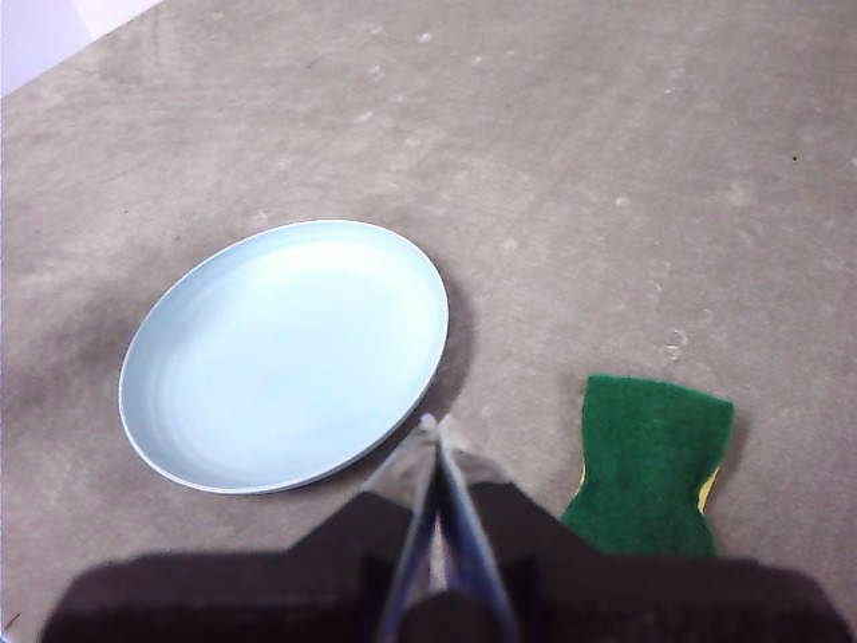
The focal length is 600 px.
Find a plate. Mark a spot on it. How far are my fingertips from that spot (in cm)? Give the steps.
Where the fingertips would meet: pixel (438, 436), depth ≈ 13.4 cm
Plate: pixel (292, 348), depth ≈ 38.0 cm
Forward = object depth - fingertip depth = 38.0 - 13.4 = 24.6 cm
Right of the fingertips ≈ -9.2 cm
Down from the fingertips ≈ -0.7 cm
Straight-line distance = √(forward² + right² + down²) = √(24.6² + (-9.2)² + (-0.7)²) = 26.3 cm
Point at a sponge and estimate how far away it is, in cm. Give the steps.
Pixel: (656, 436)
Edges: (584, 460), (714, 478)
Apparent size = √((714 - 584)² + (478 - 460)²) = 131 px
Actual size ≈ 5.7 cm
Depth = focal length × actual size / apparent size = 600 × 5.7 / 131 = 26.1 cm
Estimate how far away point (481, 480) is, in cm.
10.1
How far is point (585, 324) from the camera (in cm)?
36.0
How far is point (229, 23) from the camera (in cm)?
72.6
